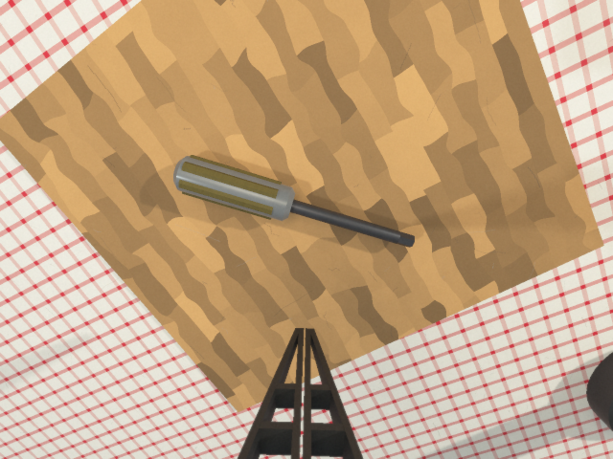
farthest of the screwdriver at (264, 197) and the spot at pixel (611, 284):
The spot at pixel (611, 284)
depth at the spot at pixel (212, 148):
19.4 cm
the spot at pixel (212, 242) observed depth:
21.5 cm
the spot at pixel (315, 260) depth:
21.6 cm
range the spot at pixel (611, 284) to the screwdriver at (264, 197):
24.7 cm
the spot at pixel (112, 179) z distance from camera:
20.3 cm
the spot at pixel (107, 278) depth value:
23.0 cm
the spot at pixel (489, 173) z distance from camera:
19.3 cm
